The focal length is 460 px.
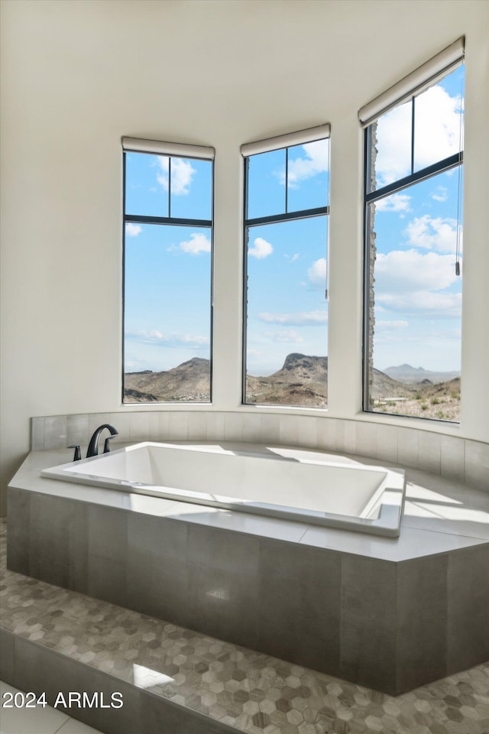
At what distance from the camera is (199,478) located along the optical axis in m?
2.93

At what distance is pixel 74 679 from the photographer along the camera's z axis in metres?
1.52

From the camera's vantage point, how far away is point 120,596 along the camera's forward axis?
1858mm

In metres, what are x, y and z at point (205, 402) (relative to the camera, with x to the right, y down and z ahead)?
(-0.31, 0.28, 3.64)

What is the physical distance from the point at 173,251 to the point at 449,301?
6.91 feet

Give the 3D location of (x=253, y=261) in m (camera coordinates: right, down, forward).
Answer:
(0.07, -0.84, 3.62)

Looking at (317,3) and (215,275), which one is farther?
(215,275)

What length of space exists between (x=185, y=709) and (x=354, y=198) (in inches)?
117

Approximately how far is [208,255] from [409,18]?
1959mm

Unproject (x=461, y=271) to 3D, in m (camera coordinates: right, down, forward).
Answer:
(1.15, -0.50, 2.40)

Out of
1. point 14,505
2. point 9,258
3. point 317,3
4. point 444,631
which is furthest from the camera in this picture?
point 9,258

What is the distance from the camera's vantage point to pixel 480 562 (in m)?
1.56

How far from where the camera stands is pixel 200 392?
365 centimetres

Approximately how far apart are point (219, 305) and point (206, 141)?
4.19ft

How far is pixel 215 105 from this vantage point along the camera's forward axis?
3.40 metres

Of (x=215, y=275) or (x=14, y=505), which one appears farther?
(x=215, y=275)

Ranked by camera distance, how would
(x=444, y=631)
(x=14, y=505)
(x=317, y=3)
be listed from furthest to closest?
1. (x=317, y=3)
2. (x=14, y=505)
3. (x=444, y=631)

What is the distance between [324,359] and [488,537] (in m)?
1.89

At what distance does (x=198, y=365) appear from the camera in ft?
12.0

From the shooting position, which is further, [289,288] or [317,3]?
[289,288]

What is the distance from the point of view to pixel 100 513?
6.31 feet

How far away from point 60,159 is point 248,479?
8.43 ft

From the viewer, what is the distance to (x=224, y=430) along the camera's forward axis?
11.5 feet
